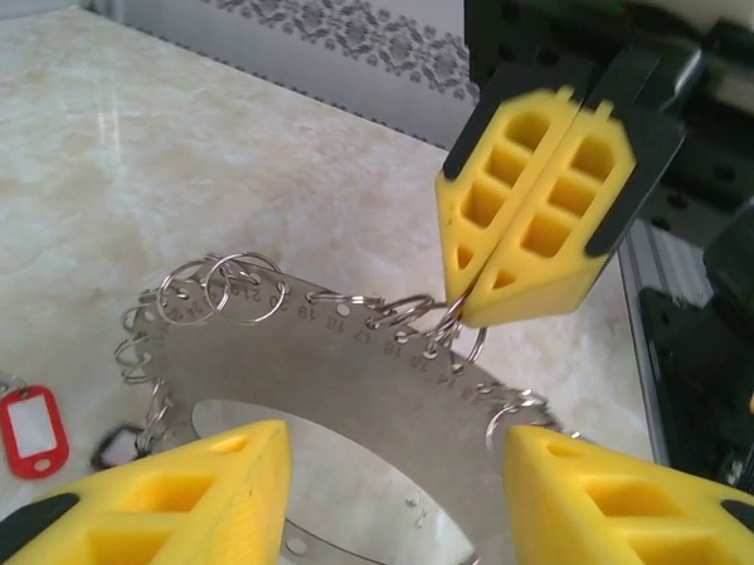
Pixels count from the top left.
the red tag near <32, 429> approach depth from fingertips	3.9 in.
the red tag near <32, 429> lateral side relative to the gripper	Left.
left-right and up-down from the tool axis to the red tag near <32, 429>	6.6 in left, 3.7 in down.
